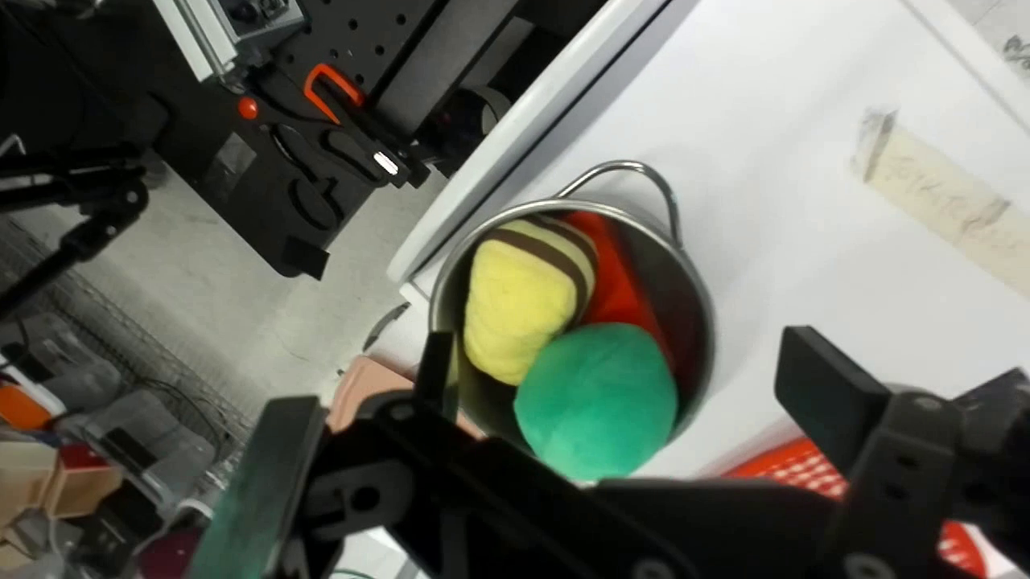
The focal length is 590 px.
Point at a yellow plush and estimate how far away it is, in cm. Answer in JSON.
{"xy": [534, 260], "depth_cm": 23.2}
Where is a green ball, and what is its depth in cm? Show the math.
Position in the image: (595, 396)
Edges: (525, 436), (668, 371)
Size in pixels = √((668 − 525)² + (436 − 371)²) = 157 px
Actual size ≈ 6.3 cm
Distance from the camera = focal length × actual size ÷ size in pixels = 590 × 6.3 ÷ 157 = 23.7 cm
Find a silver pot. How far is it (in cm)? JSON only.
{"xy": [677, 294], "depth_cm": 25.7}
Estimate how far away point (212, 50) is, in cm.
39.2
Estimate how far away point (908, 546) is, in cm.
7.4
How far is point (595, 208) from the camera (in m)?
0.229
